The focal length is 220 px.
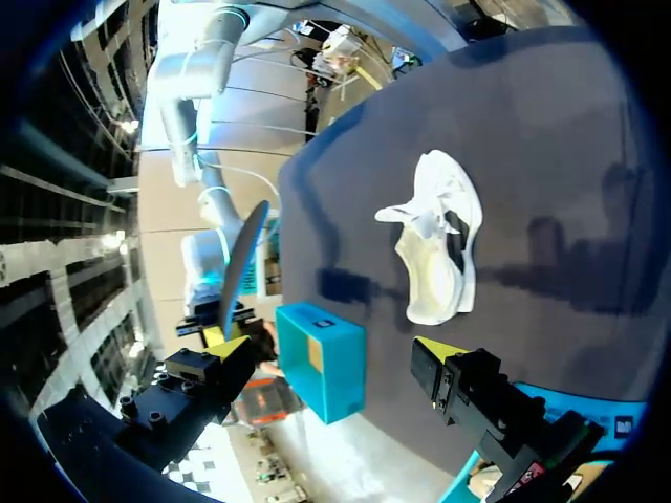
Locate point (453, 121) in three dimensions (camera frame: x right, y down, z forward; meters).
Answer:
(0.226, -0.256, 0.315)

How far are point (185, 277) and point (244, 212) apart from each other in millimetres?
962

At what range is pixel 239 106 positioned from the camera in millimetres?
1818

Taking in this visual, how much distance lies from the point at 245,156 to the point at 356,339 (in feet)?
6.91

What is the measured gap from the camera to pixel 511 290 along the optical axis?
0.861 ft

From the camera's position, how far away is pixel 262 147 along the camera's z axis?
204.9 cm

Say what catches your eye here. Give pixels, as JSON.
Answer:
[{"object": "black foam insole", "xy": [239, 261]}, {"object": "white lace-up sneaker", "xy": [440, 245]}]

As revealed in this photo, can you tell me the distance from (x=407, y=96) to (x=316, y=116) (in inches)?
91.37

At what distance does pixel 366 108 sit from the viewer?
0.51 metres

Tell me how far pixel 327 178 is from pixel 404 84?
0.39 meters

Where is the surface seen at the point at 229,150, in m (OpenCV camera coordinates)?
(-1.045, -1.067, 1.858)

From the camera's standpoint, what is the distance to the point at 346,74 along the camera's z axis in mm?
1701

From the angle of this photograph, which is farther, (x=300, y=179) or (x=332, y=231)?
(x=300, y=179)

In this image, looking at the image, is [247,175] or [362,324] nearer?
[362,324]

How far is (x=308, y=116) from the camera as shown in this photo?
2.29 m

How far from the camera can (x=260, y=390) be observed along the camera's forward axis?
125.13 inches

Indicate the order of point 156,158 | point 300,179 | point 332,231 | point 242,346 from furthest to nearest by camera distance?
point 156,158 → point 300,179 → point 332,231 → point 242,346

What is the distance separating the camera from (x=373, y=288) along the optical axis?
0.54 meters
